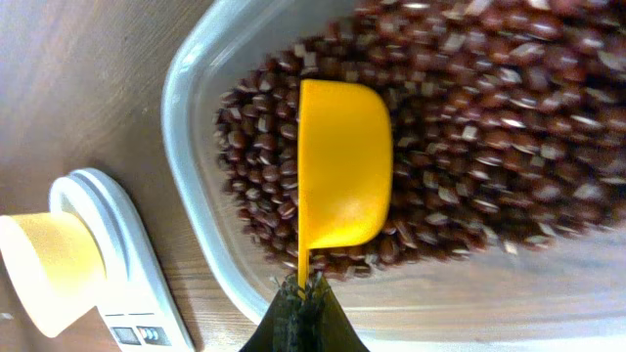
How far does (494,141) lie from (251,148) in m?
0.087

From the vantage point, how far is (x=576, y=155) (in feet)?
0.276

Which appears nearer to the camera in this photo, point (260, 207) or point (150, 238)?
point (260, 207)

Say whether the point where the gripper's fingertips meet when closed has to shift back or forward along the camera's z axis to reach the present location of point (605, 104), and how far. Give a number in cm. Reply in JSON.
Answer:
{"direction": "back", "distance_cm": 1.8}

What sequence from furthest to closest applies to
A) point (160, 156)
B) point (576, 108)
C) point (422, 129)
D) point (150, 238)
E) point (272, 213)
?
point (150, 238)
point (160, 156)
point (272, 213)
point (422, 129)
point (576, 108)

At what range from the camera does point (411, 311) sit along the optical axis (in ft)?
0.551

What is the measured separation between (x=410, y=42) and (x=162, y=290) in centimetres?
30.6

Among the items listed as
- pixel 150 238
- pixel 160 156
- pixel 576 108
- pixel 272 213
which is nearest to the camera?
pixel 576 108

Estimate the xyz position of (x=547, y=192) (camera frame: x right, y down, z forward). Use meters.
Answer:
(0.067, 0.005, 0.089)

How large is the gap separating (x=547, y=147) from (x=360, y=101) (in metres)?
0.055

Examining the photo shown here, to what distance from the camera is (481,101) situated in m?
0.095

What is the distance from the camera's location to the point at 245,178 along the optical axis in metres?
0.134

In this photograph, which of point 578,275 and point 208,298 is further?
point 208,298

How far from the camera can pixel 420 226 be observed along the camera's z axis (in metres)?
0.112

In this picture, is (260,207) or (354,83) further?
(260,207)

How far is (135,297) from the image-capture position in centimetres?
31.2

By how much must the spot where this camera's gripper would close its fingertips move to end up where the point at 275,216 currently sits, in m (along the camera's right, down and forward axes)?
(-0.014, -0.018, 0.036)

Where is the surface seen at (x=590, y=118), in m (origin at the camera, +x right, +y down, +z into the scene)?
(0.071, -0.014, 0.080)

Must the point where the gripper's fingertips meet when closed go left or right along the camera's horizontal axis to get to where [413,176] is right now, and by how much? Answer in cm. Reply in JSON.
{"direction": "right", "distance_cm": 3.6}

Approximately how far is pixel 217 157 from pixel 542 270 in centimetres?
14.3

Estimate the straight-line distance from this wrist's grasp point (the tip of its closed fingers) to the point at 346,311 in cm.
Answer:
11.2

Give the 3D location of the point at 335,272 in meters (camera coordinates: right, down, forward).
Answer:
(0.010, 0.038, 0.125)

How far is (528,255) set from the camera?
0.131 metres

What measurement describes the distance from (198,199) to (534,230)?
11.9 cm

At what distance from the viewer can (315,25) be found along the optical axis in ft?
0.365

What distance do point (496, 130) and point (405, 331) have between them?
12.6 centimetres

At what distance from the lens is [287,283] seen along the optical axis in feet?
0.281
